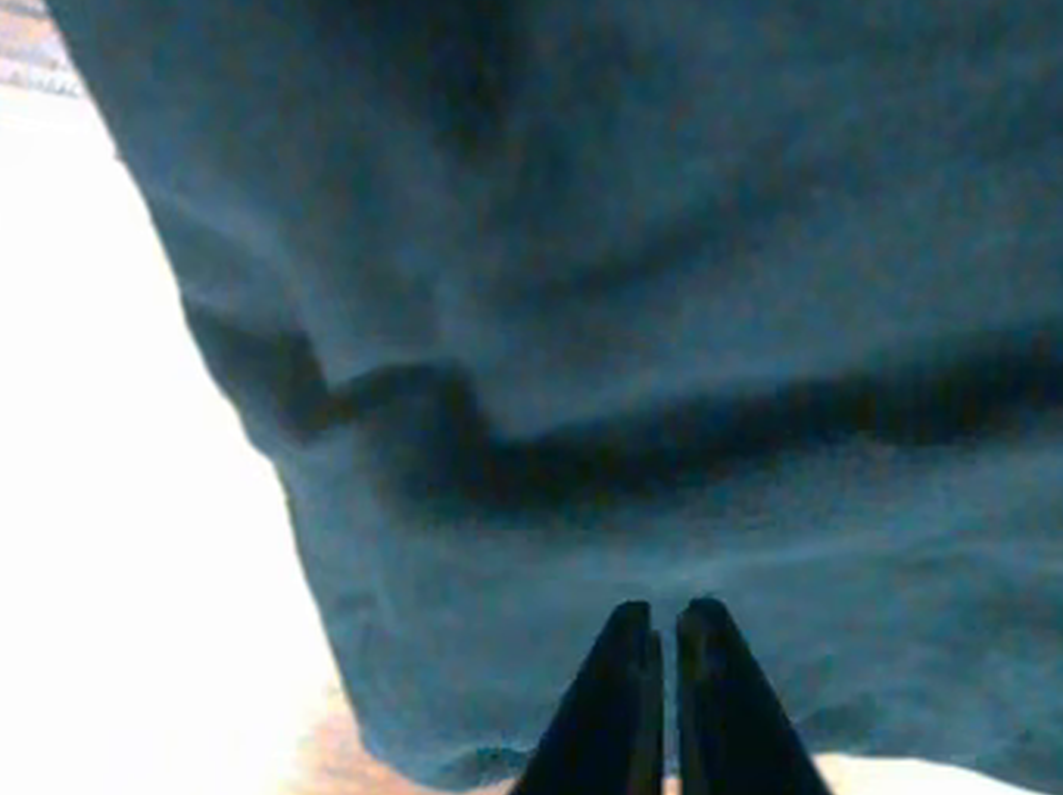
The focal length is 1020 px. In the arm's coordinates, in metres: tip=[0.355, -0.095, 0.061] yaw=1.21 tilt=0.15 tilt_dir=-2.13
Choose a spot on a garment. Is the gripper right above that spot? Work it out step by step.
Garment: pixel (902, 169)
Where the gripper would land: (738, 348)
Offset right in the picture ≈ 0.021 m
Offset up in the picture ≈ 0.028 m
Picture right, in the arm's axes = (cos(yaw), sin(yaw)) = (cos(1.21), sin(1.21)) = (0.353, 0.936)
Picture up, in the arm's axes = (-sin(yaw), cos(yaw)) = (-0.936, 0.353)
Move = offset right · picture right + offset up · picture up = 0.021 · (0.353, 0.936) + 0.028 · (-0.936, 0.353) = (-0.019, 0.030) m
Target = tip + move = (0.355, -0.095) + (-0.019, 0.030) = (0.336, -0.065) m
Length of the move = √((-0.019)² + 0.030²) = 0.036 m
Lined up (within 0.02 m)? 0.036 ≥ 0.02, so no
